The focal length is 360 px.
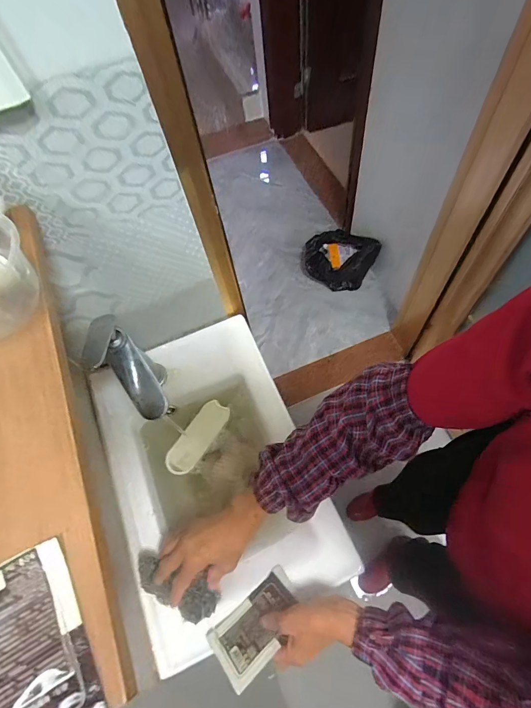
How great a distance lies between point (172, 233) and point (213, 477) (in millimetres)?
387

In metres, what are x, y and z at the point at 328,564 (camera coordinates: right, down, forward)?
(0.094, 0.308, 0.491)

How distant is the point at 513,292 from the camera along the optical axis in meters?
0.82

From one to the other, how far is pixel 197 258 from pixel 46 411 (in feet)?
1.13

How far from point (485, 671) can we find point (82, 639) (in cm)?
34.3

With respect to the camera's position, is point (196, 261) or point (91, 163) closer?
point (91, 163)

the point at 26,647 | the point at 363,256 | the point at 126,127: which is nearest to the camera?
the point at 26,647

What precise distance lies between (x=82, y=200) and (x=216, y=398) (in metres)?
0.37

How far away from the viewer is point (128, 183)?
44.4 cm

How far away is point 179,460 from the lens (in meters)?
0.62

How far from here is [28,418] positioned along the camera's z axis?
295 millimetres

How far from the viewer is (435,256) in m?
1.04

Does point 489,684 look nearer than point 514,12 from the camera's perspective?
Yes

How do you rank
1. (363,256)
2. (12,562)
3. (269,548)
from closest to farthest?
(12,562) → (269,548) → (363,256)

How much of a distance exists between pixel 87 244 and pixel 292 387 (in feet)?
3.49

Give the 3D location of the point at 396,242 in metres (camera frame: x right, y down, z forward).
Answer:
(0.532, -0.434, 1.421)

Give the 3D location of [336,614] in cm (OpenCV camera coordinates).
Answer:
(8.7, 31.1, 39.7)

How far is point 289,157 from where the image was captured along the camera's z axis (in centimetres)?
199.5

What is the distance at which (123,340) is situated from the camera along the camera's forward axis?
544 millimetres

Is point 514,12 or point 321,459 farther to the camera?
point 514,12

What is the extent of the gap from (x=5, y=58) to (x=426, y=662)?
64.9 centimetres

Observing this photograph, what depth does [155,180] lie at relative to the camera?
0.45 metres

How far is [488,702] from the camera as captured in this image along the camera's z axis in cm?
27.4
